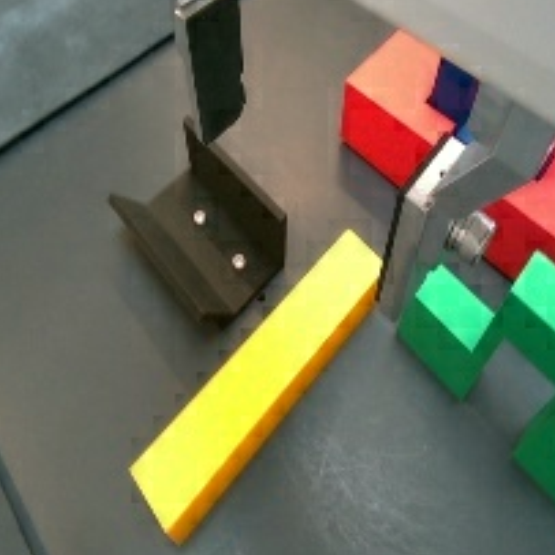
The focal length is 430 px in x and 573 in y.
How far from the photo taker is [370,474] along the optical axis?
285 mm

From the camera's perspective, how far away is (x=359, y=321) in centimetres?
32.8

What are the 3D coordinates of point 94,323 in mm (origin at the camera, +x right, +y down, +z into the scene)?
(-144, 28, 335)

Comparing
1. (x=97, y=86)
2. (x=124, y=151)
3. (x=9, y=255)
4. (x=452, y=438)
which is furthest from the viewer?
(x=97, y=86)

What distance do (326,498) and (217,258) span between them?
16.4cm

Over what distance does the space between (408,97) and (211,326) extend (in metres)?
0.224

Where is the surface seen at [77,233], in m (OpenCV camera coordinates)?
(-0.176, -0.029, 0.374)

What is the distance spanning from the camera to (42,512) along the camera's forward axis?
0.274 metres

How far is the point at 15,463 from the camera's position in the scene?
28.8 centimetres

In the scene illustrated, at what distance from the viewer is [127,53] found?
472mm

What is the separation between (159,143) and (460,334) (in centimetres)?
30.5

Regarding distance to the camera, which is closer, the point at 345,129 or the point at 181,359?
the point at 181,359

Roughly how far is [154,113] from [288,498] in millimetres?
318

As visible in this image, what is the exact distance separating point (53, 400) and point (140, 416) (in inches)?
2.61

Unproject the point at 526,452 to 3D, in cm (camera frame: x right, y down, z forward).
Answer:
(16.4, 8.7, 27.8)

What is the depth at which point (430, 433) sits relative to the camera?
0.298m

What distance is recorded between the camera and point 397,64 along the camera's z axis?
1.286 feet

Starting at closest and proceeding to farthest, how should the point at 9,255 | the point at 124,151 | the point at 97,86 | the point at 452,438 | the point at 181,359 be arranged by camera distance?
1. the point at 452,438
2. the point at 181,359
3. the point at 9,255
4. the point at 124,151
5. the point at 97,86

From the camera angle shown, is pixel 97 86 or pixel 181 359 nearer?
pixel 181 359

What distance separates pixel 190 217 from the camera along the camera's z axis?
0.372 metres

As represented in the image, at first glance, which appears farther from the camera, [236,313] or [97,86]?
[97,86]

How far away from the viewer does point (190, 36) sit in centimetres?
15.4

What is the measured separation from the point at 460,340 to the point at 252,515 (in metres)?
0.161
